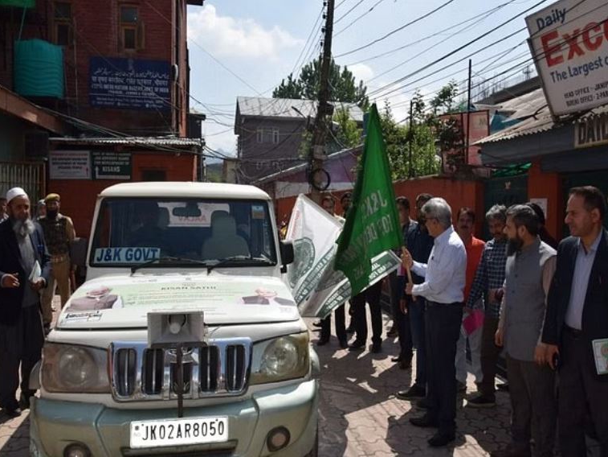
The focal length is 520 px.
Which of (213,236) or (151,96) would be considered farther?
(151,96)

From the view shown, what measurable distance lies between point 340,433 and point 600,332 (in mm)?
2168

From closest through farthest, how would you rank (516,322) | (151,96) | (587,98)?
1. (516,322)
2. (587,98)
3. (151,96)

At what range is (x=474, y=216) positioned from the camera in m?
5.23

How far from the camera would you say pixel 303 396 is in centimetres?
282

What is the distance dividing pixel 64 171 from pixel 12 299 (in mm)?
11178

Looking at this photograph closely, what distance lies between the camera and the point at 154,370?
2684 mm

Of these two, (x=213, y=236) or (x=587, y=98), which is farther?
(x=587, y=98)

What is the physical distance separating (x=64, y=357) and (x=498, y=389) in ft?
13.9

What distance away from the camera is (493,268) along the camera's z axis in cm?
457

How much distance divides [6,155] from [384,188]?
1038 centimetres

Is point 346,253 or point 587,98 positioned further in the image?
point 587,98

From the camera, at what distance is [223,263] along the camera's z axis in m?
3.81

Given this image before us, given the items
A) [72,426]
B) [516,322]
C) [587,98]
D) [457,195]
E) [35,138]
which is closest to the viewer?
[72,426]

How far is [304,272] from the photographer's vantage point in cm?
573

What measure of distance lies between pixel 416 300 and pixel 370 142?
5.28 feet

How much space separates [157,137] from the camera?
1614 centimetres

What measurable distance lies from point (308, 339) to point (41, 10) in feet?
53.4

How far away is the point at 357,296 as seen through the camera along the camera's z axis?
661 cm

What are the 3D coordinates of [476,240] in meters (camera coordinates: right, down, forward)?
(1.74, 0.13, 5.25)

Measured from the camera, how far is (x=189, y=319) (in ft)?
8.93

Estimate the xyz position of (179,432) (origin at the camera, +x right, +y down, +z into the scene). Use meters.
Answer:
(-0.61, 1.00, 2.58)

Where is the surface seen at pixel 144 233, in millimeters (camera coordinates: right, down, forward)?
(-1194, 39, 3924)
